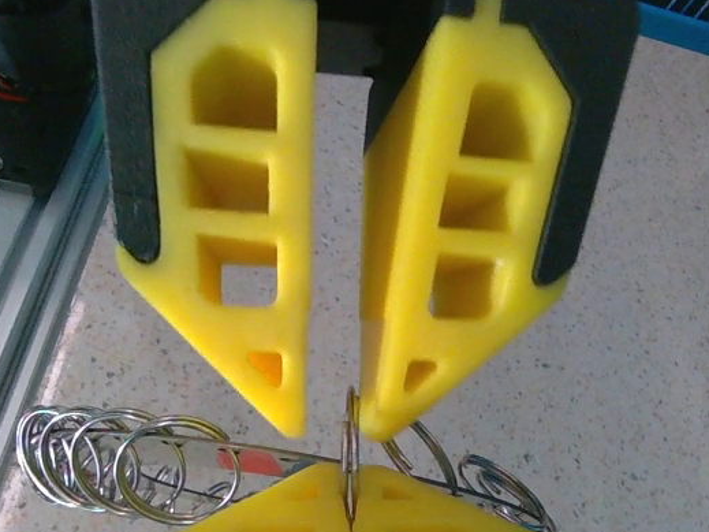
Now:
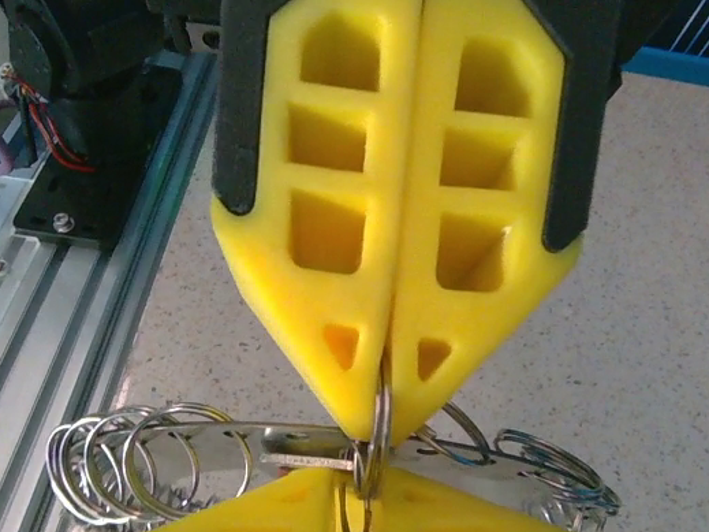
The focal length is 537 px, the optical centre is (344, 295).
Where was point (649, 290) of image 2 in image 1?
[624, 271]
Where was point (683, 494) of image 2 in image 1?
[639, 483]
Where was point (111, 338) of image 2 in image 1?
[45, 300]
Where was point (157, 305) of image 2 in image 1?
[99, 264]
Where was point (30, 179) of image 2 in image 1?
out of view
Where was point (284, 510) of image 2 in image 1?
on the gripper
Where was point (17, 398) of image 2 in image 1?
out of view
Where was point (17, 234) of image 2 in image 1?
out of view
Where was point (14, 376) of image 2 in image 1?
out of view
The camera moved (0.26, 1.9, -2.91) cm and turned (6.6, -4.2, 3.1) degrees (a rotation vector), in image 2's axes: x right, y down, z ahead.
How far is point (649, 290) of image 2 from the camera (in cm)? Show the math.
Match in image 1: (624, 271)
Lens distortion: small
Corrected for the turn = (624, 271) rotated by (-6.6, 4.2, -3.1) degrees = (676, 316)
Disparity in x = 676 − 649 = 27 px
Pixels from centre = 676 − 344 = 332 px
Depth = (focal length × move right − pixels from centre × move ahead) ÷ disparity = (537 × 0.26 − 332 × (-2.91)) ÷ 27 = (139.62 − (-966.12)) ÷ 27 = 1105.74 ÷ 27 = 41.0 cm
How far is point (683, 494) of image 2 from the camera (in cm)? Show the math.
Match in image 1: (639, 483)
Lens distortion: small
Corrected for the turn = (639, 483) rotated by (-6.6, 4.2, -3.1) degrees = (721, 547)
Disparity in y = 547 − 494 = 53 px
Pixels from centre = 547 − 295 = 252 px
Depth = (focal length × move down − pixels from centre × move ahead) ÷ disparity = (537 × 1.9 − 252 × (-2.91)) ÷ 53 = (1020.3 − (-733.32)) ÷ 53 = 1753.62 ÷ 53 = 33.1 cm
